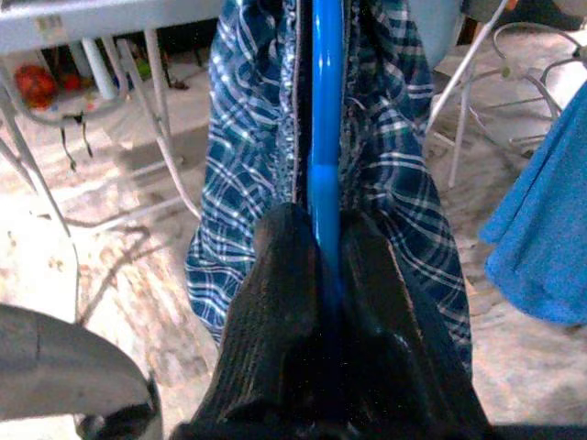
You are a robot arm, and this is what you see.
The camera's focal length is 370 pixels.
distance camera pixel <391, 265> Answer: From where the picture was taken, pixel <391, 265> is about 68 millimetres away.
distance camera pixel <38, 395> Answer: From where the picture was taken, pixel <38, 395> is about 327 millimetres away.
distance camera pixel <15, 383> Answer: From where the picture was taken, pixel <15, 383> is about 302 millimetres away.
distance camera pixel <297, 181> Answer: From where the picture was taken, pixel <297, 181> is about 102 millimetres away.
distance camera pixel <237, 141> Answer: From where the picture was taken, pixel <237, 141> is about 152 millimetres away.
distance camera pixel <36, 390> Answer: From where the picture was taken, pixel <36, 390> is about 324 millimetres away.
